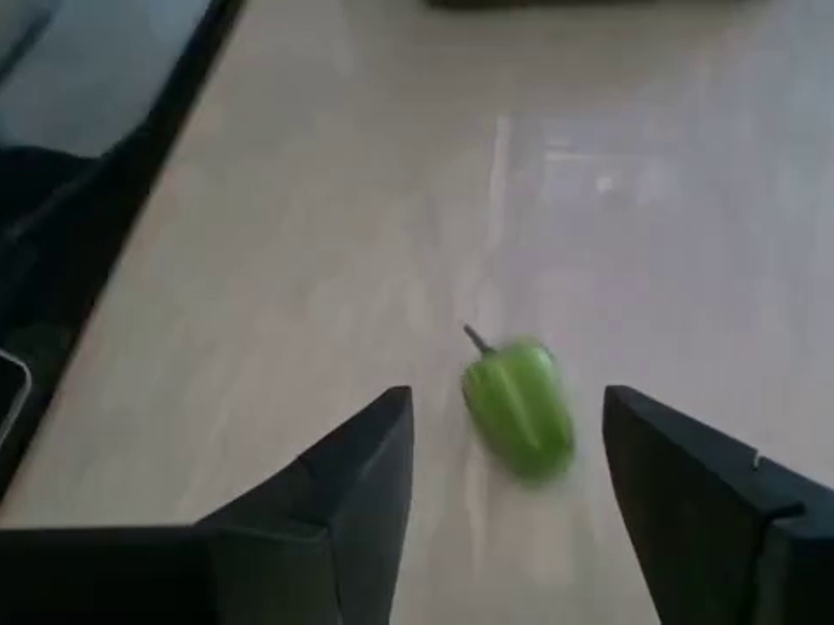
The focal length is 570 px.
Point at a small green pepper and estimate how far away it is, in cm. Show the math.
Position in the image: (520, 405)
Edges: (500, 345), (536, 481)
Span in pixels = sqrt((536 - 500)^2 + (481 - 345)^2) = 141 px
True span ≈ 3.8 cm
Distance from the camera = focal length * true span / span in pixels = 570 * 3.8 / 141 = 15.4 cm
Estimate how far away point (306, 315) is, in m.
0.192
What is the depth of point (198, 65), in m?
0.270
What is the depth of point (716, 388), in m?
0.165
